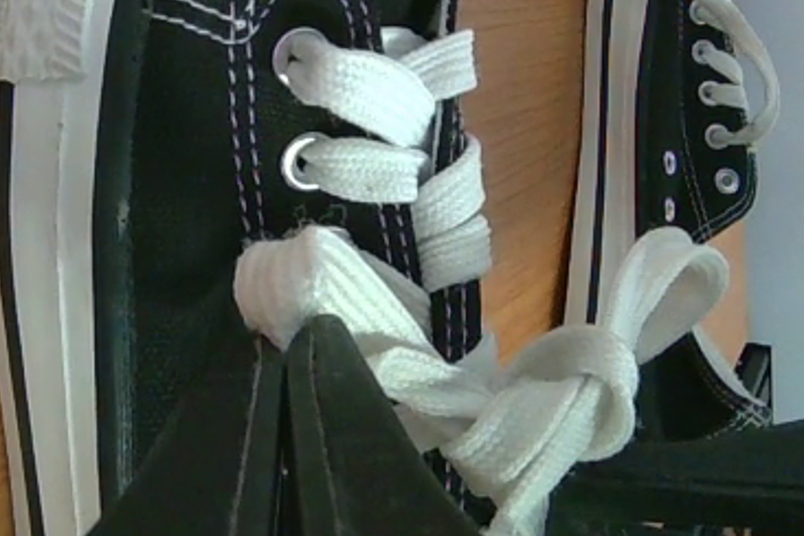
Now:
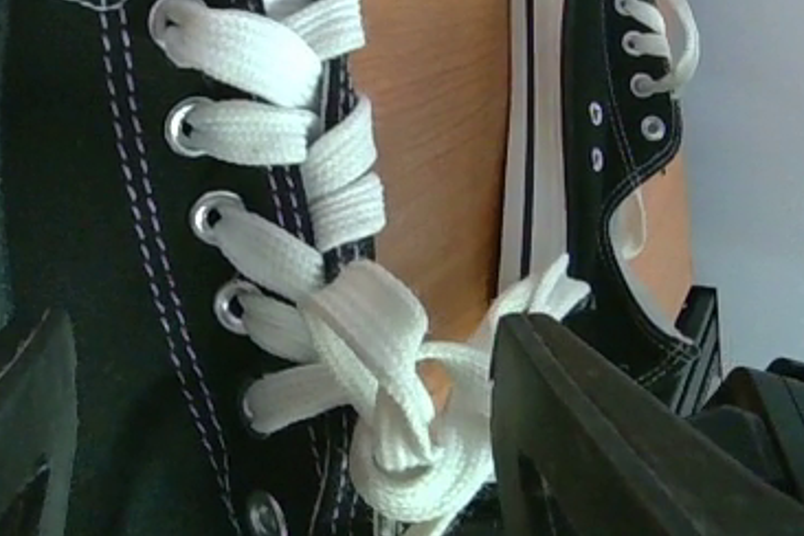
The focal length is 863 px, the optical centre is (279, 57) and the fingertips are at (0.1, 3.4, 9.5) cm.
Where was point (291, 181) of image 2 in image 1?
[400, 220]
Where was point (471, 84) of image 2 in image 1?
[544, 126]
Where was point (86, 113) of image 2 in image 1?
[210, 144]
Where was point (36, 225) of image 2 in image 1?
[160, 254]
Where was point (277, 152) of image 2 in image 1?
[390, 191]
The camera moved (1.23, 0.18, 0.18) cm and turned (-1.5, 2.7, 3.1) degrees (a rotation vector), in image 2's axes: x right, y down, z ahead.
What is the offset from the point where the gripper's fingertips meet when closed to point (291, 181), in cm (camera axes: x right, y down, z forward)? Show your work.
Same point in image 1: (400, 220)
Lens distortion: small
With the camera's turn undone = (400, 220) rotated by (1.5, -2.7, -3.1) degrees = (366, 190)
Shift in x = 366 − 291 = 75 px
Pixels from centre = 366 − 279 = 87 px
Depth = (focal length × move right − pixels from centre × move ahead) / shift = (863 × 1.23 − 87 × 0.18) / 75 = (1061.49 − 15.66) / 75 = 1045.83 / 75 = 13.9 cm
Right of the camera = (x − centre x) × depth / focal length = (291 − 279) × 13.9 / 863 = 0.2 cm
Down from the camera = (y − centre y) × depth / focal length = (181 − 57) × 13.9 / 863 = 2.0 cm
Offset = (right, down, depth) − fingertips = (0.2, 2.0, 13.9) − (0.1, 3.4, 9.5) = (0.1, -1.4, 4.4) cm
Between the fingers? no
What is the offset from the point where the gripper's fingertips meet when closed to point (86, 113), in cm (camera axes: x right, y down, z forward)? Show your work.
Same point in image 1: (210, 144)
Lens distortion: small
With the camera's turn undone = (210, 144) rotated by (1.5, -2.7, -3.1) degrees = (173, 126)
Shift in x = 173 − 86 = 87 px
Pixels from centre = 173 − 279 = -106 px
Depth = (focal length × move right − pixels from centre × move ahead) / shift = (863 × 1.23 − (-106) × 0.18) / 87 = (1061.49 − (-19.08)) / 87 = 1080.57 / 87 = 12.4 cm
Right of the camera = (x − centre x) × depth / focal length = (86 − 279) × 12.4 / 863 = -2.8 cm
Down from the camera = (y − centre y) × depth / focal length = (113 − 57) × 12.4 / 863 = 0.8 cm
Offset = (right, down, depth) − fingertips = (-2.8, 0.8, 12.4) − (0.1, 3.4, 9.5) = (-2.9, -2.6, 2.9) cm
Between the fingers? no
